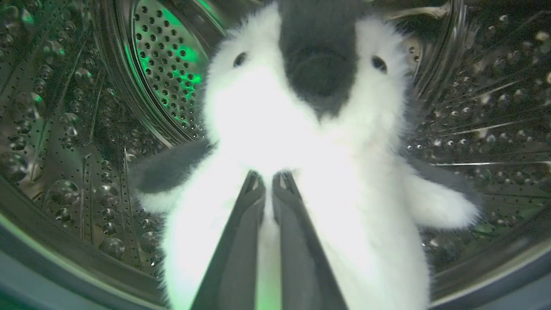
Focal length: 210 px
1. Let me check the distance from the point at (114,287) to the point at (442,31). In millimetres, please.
494
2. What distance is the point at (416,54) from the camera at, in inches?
13.7
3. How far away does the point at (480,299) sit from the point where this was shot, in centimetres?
11.5
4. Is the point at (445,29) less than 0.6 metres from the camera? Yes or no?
yes
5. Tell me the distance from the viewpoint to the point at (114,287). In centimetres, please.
13.4
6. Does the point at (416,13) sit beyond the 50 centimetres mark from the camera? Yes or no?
no
